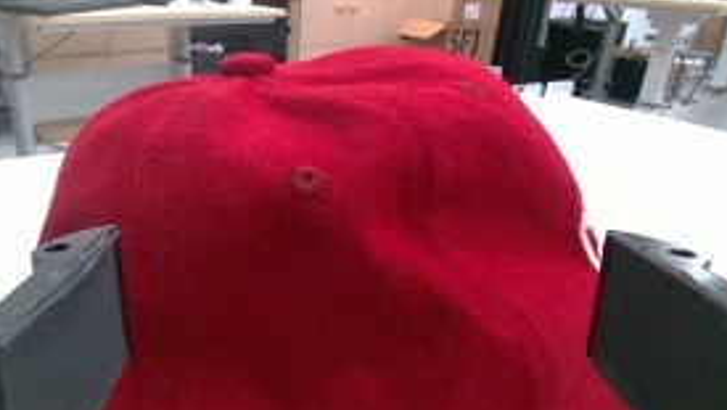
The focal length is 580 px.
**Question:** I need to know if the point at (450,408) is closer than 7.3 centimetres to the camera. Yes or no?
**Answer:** no

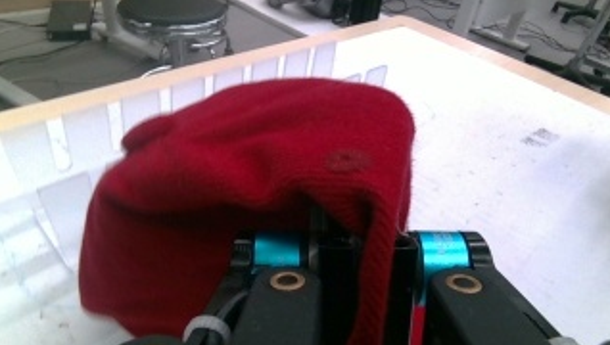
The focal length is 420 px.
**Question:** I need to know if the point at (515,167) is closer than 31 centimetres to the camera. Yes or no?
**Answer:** no

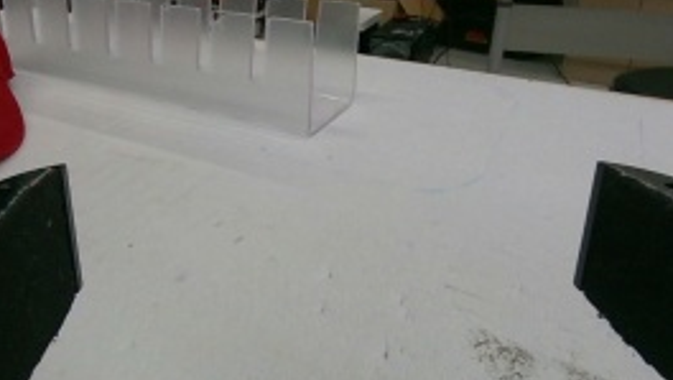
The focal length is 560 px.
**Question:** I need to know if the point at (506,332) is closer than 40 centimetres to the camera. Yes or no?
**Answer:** yes

